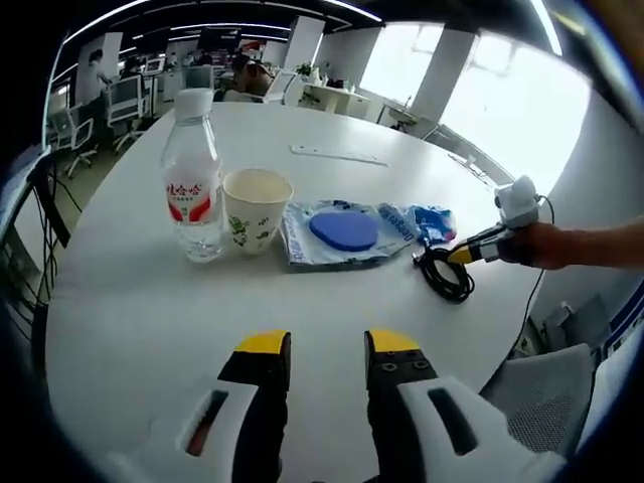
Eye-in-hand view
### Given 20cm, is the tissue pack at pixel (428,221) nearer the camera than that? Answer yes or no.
no

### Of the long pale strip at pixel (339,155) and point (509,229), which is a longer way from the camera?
the long pale strip at pixel (339,155)

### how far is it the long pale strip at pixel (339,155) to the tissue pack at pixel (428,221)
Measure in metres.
0.288m

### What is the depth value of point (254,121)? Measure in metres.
0.586m

